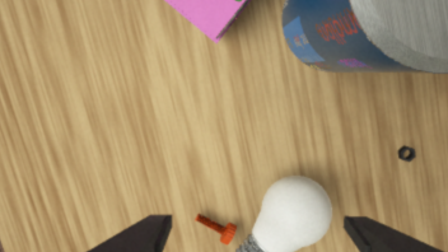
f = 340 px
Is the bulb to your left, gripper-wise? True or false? False
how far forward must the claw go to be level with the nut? 4.1 inches
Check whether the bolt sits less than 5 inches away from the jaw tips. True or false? True
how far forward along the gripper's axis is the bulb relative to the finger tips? 2.5 inches
